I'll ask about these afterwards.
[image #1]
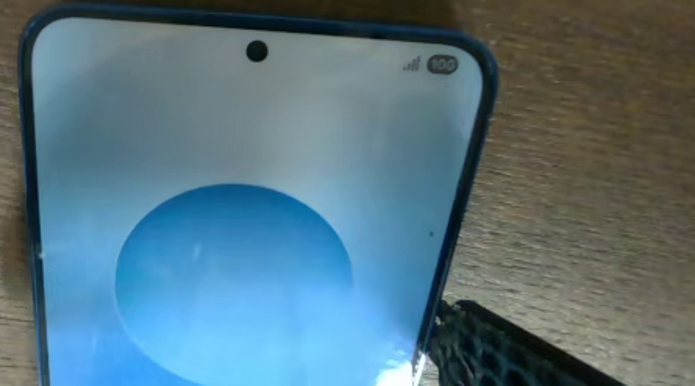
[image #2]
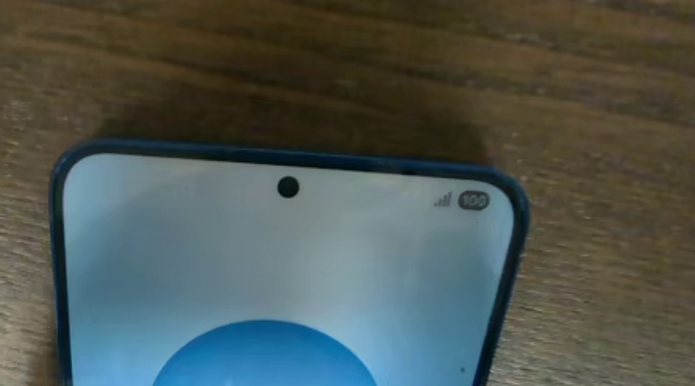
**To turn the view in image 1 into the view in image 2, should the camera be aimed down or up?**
up

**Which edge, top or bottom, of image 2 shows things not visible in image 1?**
top

